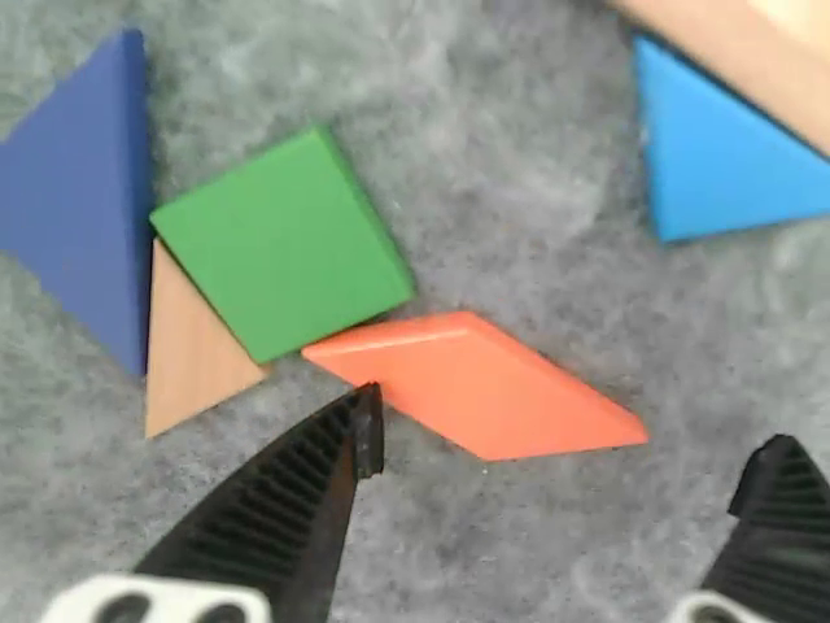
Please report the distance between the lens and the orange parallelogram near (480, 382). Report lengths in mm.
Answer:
124 mm
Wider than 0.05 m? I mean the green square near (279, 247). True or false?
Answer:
false
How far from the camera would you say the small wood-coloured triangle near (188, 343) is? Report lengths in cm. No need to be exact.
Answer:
12 cm
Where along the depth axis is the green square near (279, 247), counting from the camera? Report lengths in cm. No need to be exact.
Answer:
11 cm
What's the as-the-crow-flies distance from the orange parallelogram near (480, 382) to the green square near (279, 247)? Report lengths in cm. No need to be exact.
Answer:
5 cm
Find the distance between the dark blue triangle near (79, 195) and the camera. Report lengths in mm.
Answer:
105 mm
